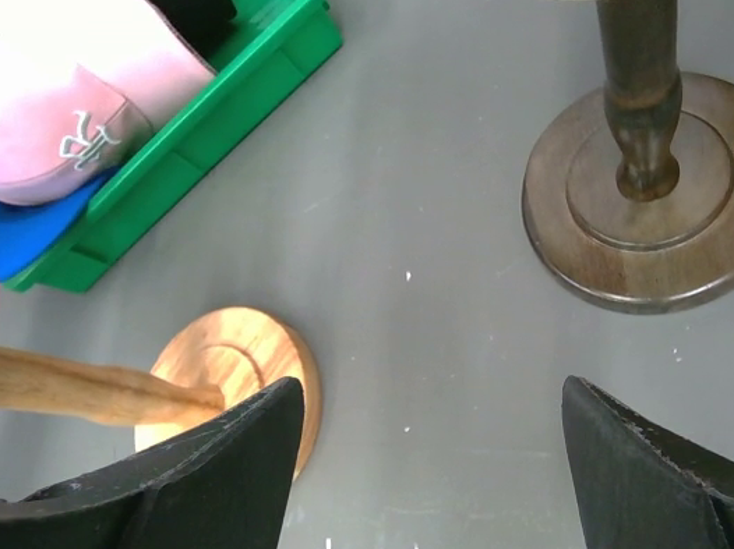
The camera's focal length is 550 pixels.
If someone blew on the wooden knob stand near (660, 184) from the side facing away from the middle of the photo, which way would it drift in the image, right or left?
left
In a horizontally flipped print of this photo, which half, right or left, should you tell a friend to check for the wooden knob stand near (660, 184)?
left
